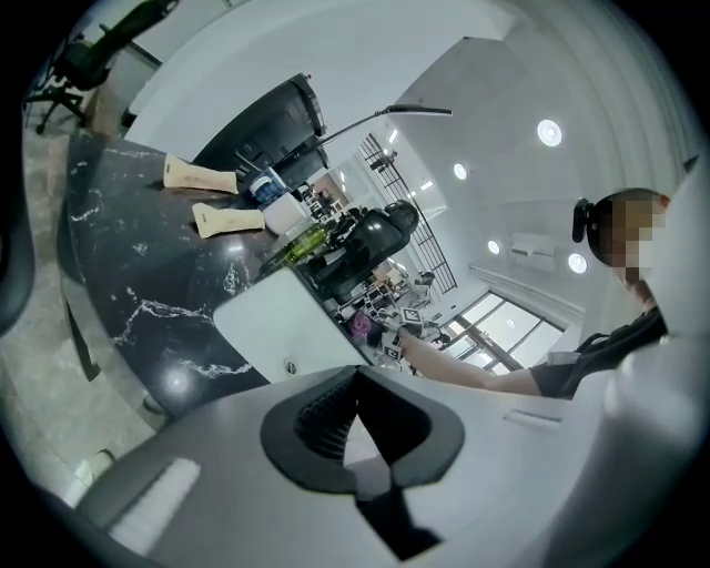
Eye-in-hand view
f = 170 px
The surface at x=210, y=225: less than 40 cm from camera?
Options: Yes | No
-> Yes
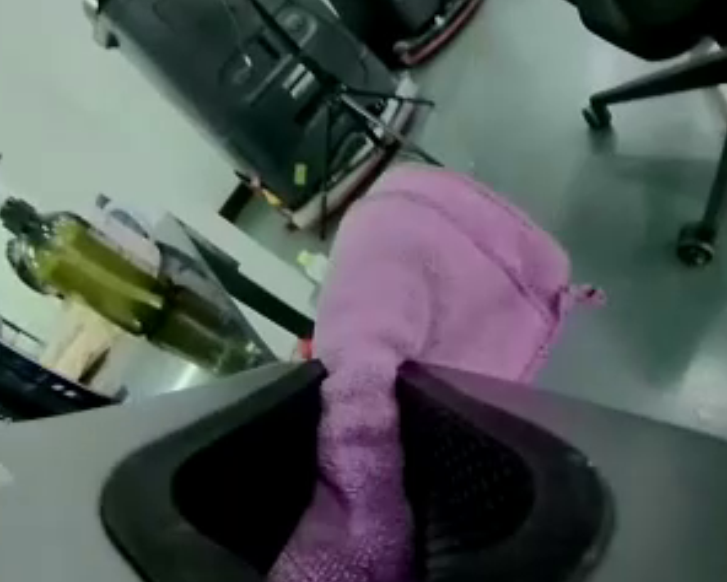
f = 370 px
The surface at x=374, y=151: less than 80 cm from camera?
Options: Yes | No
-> No
